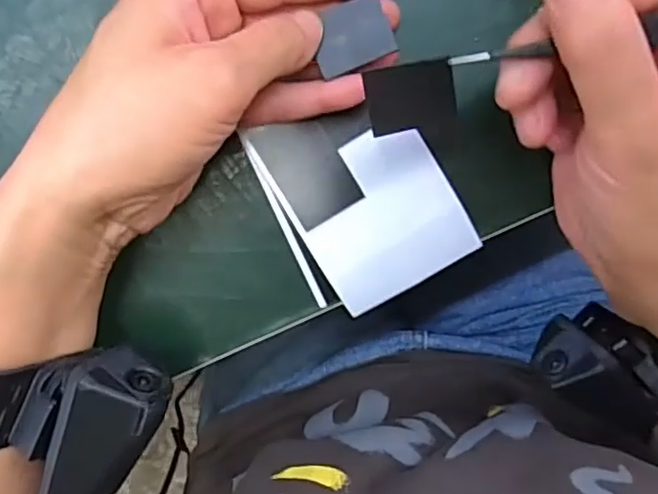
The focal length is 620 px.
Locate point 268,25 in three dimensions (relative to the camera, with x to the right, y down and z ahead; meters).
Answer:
(-0.022, -0.078, 0.213)

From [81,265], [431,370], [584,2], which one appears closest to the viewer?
[584,2]

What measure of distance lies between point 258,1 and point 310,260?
111mm

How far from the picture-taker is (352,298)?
11.05 inches

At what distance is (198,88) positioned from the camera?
18.8cm

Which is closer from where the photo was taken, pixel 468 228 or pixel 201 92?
pixel 201 92

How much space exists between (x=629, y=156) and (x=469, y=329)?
0.275 m

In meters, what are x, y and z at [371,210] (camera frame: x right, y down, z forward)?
(0.018, -0.017, 0.270)

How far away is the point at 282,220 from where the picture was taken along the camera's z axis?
27.0 cm

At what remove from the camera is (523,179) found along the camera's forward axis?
0.906 feet

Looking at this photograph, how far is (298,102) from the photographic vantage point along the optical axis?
0.793 feet

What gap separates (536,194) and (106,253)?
0.596ft

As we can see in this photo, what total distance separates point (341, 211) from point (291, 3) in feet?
0.293

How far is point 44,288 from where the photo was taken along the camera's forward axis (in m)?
0.203

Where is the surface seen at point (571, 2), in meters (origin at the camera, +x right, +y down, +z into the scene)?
(0.071, -0.072, 0.181)

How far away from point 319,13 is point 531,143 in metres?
0.094

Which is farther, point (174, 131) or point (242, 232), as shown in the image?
point (242, 232)

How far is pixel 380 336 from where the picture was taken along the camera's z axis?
45.5 centimetres

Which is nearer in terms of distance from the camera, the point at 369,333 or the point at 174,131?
the point at 174,131

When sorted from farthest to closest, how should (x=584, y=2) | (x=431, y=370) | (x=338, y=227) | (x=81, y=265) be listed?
1. (x=431, y=370)
2. (x=338, y=227)
3. (x=81, y=265)
4. (x=584, y=2)

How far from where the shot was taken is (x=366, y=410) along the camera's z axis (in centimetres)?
39.2

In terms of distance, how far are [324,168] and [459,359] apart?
21.7 centimetres

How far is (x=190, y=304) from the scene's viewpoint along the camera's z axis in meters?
0.279
